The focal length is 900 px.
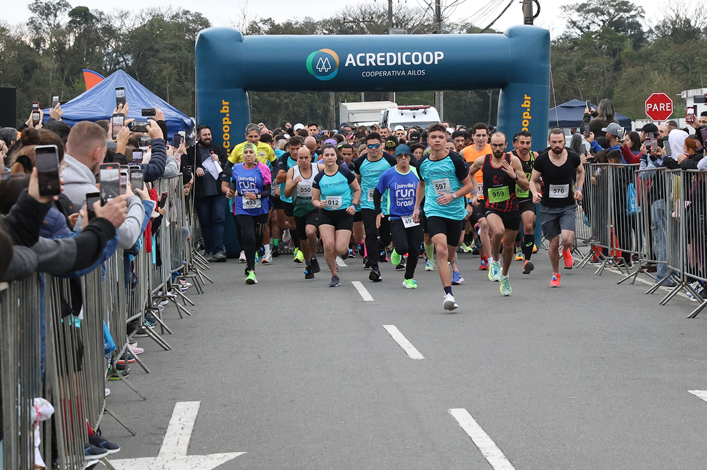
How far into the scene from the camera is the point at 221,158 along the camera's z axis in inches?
645

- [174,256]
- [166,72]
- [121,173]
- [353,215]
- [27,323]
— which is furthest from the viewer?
[166,72]

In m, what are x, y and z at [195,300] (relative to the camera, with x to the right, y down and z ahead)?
(-2.04, 0.85, 11.64)

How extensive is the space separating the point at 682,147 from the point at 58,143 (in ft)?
36.3

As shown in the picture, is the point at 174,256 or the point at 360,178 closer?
the point at 174,256

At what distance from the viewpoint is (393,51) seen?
1645cm

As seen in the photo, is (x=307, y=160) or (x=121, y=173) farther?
(x=307, y=160)

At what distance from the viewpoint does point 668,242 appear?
11039 millimetres

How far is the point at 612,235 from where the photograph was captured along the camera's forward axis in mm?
14008

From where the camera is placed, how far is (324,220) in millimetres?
12867

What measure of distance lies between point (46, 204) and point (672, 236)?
9.06m

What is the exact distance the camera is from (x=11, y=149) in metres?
7.82

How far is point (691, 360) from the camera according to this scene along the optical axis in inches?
296

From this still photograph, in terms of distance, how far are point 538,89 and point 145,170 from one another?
985 centimetres

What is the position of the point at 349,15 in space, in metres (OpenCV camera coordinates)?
(-0.32, -17.08, 70.25)

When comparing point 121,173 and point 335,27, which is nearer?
point 121,173

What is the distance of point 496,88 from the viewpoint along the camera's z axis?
17344 millimetres

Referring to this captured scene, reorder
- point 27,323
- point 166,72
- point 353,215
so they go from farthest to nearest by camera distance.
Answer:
point 166,72, point 353,215, point 27,323

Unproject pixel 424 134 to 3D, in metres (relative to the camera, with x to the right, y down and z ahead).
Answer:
(1.40, -1.99, 17.83)

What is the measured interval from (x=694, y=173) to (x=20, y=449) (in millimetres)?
8697

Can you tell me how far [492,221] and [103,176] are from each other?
8.11m

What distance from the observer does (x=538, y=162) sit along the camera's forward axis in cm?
1259

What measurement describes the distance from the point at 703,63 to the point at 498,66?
5349 cm
